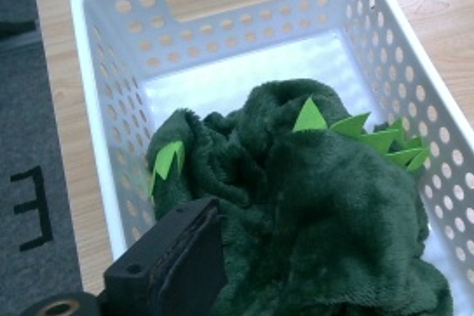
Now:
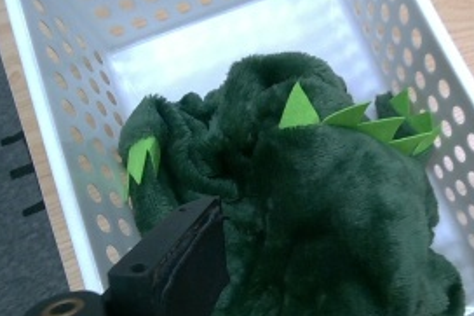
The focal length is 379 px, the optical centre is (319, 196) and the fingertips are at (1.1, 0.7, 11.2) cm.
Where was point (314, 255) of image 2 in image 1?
[318, 235]
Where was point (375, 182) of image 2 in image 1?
[372, 175]
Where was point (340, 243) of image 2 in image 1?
[341, 223]
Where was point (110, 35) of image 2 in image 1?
[147, 66]
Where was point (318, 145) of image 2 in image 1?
[325, 145]
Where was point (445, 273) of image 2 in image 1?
[434, 278]
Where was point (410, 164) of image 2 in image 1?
[403, 172]
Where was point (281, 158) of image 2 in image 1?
[293, 154]
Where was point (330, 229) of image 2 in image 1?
[333, 211]
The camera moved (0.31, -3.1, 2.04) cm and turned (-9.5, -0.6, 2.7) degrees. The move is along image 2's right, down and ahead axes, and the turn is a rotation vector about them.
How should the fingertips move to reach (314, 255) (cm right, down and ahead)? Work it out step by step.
Match in image 1: (318, 235)
Lens distortion: small
With the camera's turn undone = (318, 235) rotated by (9.5, 0.6, -2.7) degrees = (322, 172)
Parallax in y = 172 - 255 = -83 px
Pixels from centre = 172 - 196 = -24 px
Depth = (focal length × move down - pixels from centre × move ahead) / parallax = (379 × (-3.1) - (-24) × 2.04) / (-83) = (-1174.9 - (-48.96)) / (-83) = -1125.94 / (-83) = 13.6 cm
Right of the camera = (x - centre x) × depth / focal length = (314 - 319) × 13.6 / 379 = -0.2 cm
Down from the camera = (y - centre y) × depth / focal length = (255 - 196) × 13.6 / 379 = 2.1 cm
From the fingertips = (right, down, depth) - fingertips = (-0.2, 2.1, 13.6) - (1.1, 0.7, 11.2) = (-1.3, 1.4, 2.4) cm
Would closing now pinch that exact spot? no
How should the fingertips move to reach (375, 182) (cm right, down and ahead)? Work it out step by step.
Match in image 1: (372, 175)
Lens distortion: small
With the camera's turn undone = (372, 175) rotated by (9.5, 0.6, -2.7) degrees = (375, 108)
Parallax in y = 108 - 182 = -74 px
Pixels from centre = 108 - 196 = -88 px
Depth = (focal length × move down - pixels from centre × move ahead) / parallax = (379 × (-3.1) - (-88) × 2.04) / (-74) = (-1174.9 - (-179.52)) / (-74) = -995.38 / (-74) = 13.5 cm
Right of the camera = (x - centre x) × depth / focal length = (375 - 319) × 13.5 / 379 = 2.0 cm
Down from the camera = (y - centre y) × depth / focal length = (182 - 196) × 13.5 / 379 = -0.5 cm
From the fingertips = (right, down, depth) - fingertips = (2.0, -0.5, 13.5) - (1.1, 0.7, 11.2) = (0.9, -1.2, 2.3) cm
Would closing now pinch that exact spot? no
